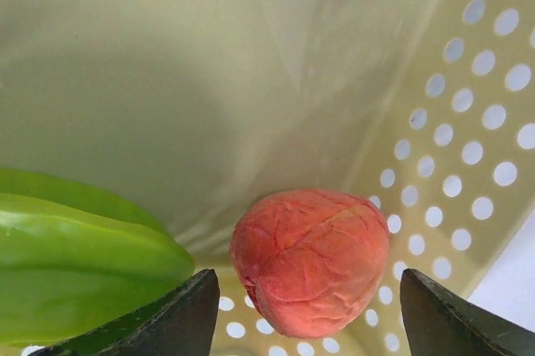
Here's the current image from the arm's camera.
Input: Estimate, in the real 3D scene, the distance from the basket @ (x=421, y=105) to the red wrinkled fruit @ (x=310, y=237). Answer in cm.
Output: Just about 7.7 cm.
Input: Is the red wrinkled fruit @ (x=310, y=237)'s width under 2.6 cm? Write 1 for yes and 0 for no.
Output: 0
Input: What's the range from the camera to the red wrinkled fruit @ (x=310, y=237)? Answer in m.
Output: It's roughly 0.152 m from the lens.
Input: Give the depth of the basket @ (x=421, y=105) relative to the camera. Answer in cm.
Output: 17.4 cm, roughly.
